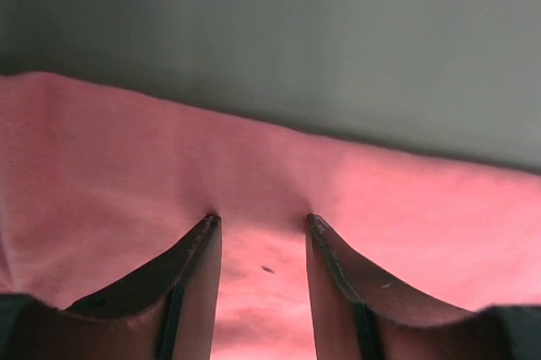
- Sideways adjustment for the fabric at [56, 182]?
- left: 62 millimeters
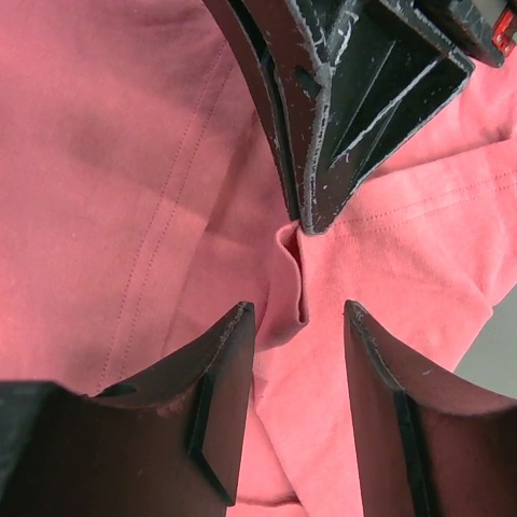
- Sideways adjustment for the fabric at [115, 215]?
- left: 72 millimeters
